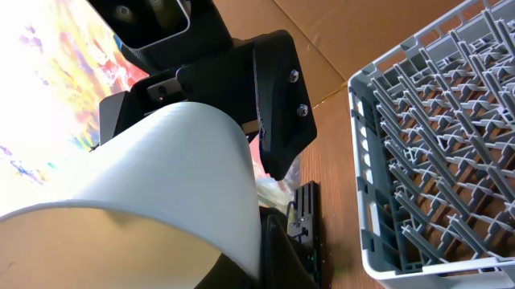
Camera view: the white bowl @ 154,185 left or right of the gripper?
left

need the TCP aimed at the white bowl @ 154,185, camera frame up or down?
up

Please tell me the depth of the white bowl @ 154,185 as seen from the camera. (in cm) Just the number.
6.6

